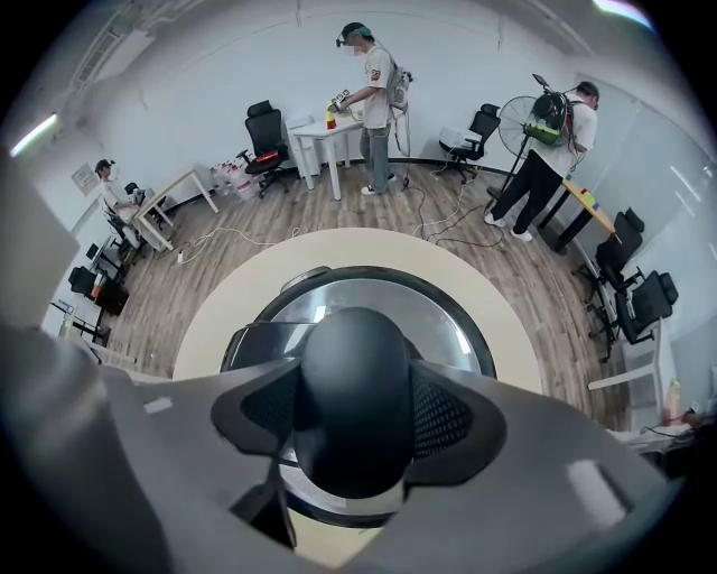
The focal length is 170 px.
What's the camera's distance to the small white desk near (319,136)?
(A) 5.5m
(B) 1.2m
(C) 0.6m
(D) 2.6m

B

Which is nearer in depth, the black oval knob near (355,381) or the spot at (238,177)?
(A) the black oval knob near (355,381)
(B) the spot at (238,177)

A

I need to know if the spot at (258,178) is closer than 5.2m to the camera.
(A) No
(B) Yes

B

The spot at (325,398) and the spot at (238,229): which one is nearer to the camera?
(A) the spot at (325,398)
(B) the spot at (238,229)

A

distance camera the spot at (392,186)
(A) 4.1m
(B) 2.0m

B

The spot at (383,146) and the spot at (301,151): which is further from the camera?
(A) the spot at (301,151)
(B) the spot at (383,146)

A

From the spot at (325,398), how far is the small white desk near (319,136)?
(A) 1.0m
(B) 1.8m

B

Using depth, how far is the spot at (258,178) from the black oval knob near (355,381)?
(A) 5.6m
(B) 3.1m

B

